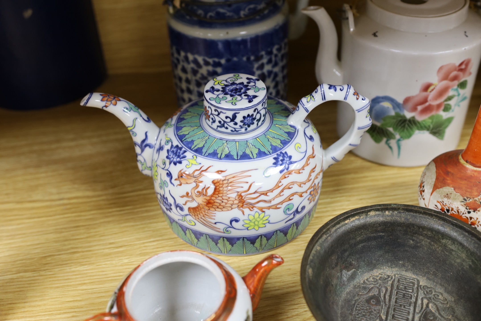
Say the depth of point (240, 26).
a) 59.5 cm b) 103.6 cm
a)
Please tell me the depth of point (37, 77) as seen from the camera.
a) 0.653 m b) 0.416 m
a)
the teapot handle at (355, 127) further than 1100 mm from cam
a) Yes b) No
b)
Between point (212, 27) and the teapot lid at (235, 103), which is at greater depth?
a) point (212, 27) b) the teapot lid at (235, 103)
a)
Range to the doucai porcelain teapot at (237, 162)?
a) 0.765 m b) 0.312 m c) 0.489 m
c)
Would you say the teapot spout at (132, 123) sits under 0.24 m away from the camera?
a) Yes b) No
b)
